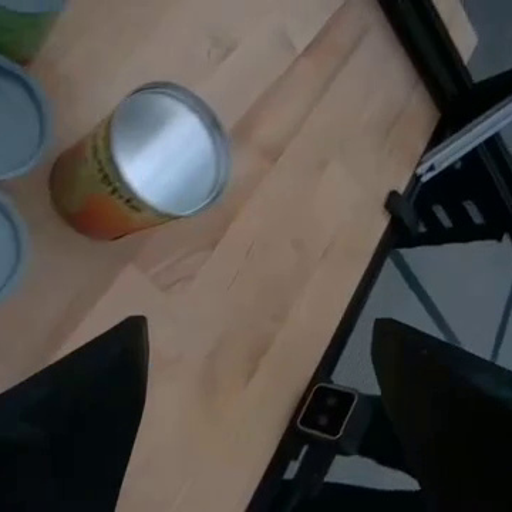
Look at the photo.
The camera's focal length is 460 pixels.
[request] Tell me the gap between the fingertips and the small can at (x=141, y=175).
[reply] 13.2 centimeters.
